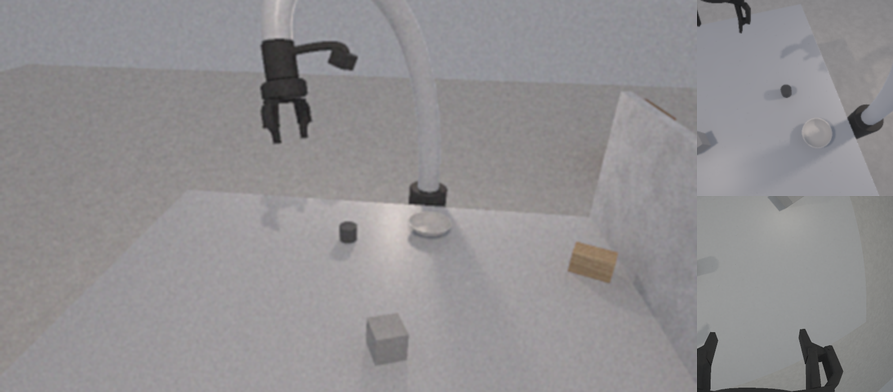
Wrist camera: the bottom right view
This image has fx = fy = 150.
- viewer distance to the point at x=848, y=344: 174.0 cm
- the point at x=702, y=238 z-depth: 27.7 cm
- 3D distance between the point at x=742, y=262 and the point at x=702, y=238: 11.4 cm
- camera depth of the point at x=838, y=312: 50.8 cm
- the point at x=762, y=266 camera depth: 35.6 cm
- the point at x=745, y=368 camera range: 42.3 cm
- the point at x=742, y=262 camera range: 33.3 cm
